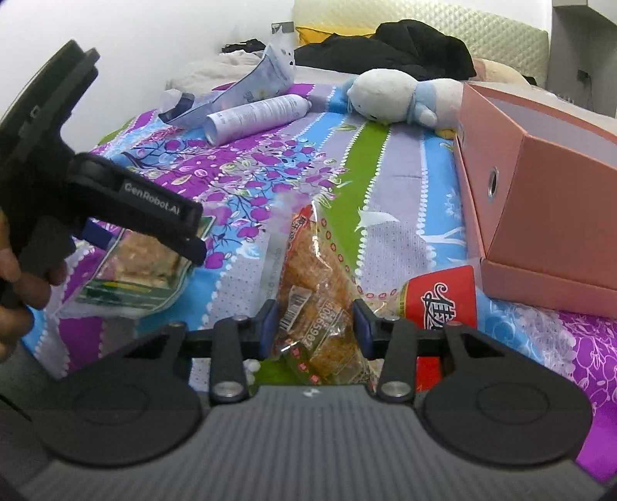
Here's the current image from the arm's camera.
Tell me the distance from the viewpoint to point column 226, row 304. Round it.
approx. 18 cm

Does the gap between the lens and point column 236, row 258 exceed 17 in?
nope

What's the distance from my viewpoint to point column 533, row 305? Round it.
approx. 16 cm

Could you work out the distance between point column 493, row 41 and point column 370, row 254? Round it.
approx. 201 cm

